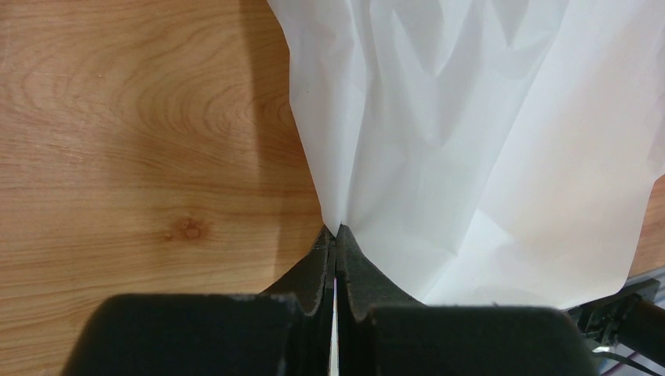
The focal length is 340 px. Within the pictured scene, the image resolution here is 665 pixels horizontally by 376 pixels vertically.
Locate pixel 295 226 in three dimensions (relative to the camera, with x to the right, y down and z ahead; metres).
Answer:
(-0.021, 0.017, 0.164)

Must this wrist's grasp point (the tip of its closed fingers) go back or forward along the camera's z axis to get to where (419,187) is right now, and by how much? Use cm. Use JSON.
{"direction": "forward", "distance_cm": 2.1}

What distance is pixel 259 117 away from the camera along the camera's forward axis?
0.459 feet

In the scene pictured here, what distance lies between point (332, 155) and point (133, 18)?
8.3 cm

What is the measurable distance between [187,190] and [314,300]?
8.6 cm

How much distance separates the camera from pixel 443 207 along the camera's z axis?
18.3cm

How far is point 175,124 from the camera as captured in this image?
12.5cm

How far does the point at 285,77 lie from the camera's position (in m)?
0.141

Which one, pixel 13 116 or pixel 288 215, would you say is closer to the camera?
pixel 13 116

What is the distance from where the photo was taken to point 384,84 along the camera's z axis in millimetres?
148

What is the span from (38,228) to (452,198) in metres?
0.179

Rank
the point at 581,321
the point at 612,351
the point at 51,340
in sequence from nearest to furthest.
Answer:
1. the point at 51,340
2. the point at 581,321
3. the point at 612,351

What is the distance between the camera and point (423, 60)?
154 mm

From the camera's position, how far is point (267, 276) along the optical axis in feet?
0.539

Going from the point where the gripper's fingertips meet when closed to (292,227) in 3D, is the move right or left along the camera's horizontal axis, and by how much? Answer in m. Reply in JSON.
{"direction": "left", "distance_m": 0.021}

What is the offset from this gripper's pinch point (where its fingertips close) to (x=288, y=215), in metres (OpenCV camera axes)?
(-0.022, -0.006, 0.011)

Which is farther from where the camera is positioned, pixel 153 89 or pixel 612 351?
pixel 612 351

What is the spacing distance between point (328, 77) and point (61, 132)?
94 mm

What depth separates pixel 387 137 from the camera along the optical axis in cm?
15.5

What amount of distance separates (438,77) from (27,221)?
172 mm

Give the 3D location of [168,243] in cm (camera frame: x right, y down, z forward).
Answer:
(-6.9, 2.1, 13.7)

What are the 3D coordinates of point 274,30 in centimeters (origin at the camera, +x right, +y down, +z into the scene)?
(-2.5, -6.3, 13.3)

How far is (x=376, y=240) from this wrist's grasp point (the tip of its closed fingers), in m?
0.026

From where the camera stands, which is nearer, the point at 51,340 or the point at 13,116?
the point at 13,116

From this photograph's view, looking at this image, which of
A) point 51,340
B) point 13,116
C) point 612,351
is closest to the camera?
point 13,116

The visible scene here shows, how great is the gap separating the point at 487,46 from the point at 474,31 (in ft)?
0.039

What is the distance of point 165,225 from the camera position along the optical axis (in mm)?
134
